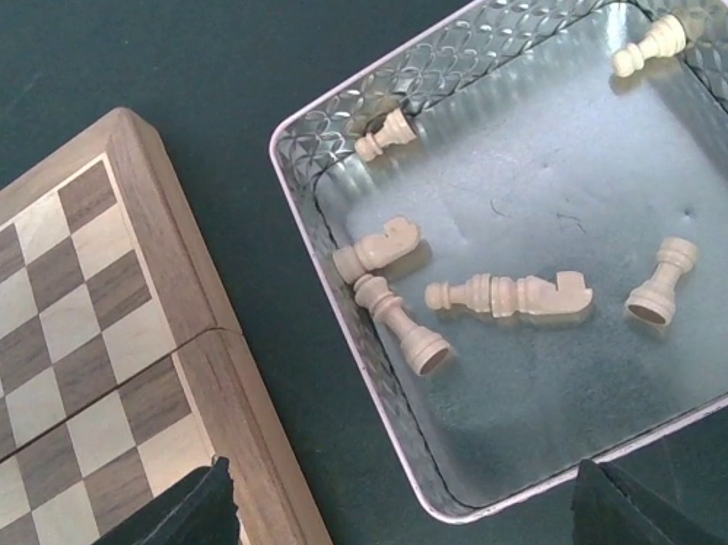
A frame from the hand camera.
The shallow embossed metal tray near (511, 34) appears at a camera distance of 9.8 inches.
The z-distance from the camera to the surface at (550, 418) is 8.5 inches.
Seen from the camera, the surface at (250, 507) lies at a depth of 8.8 inches.
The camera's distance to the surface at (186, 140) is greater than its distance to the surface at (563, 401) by 4.1 inches.
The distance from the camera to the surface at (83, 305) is 11.0 inches.
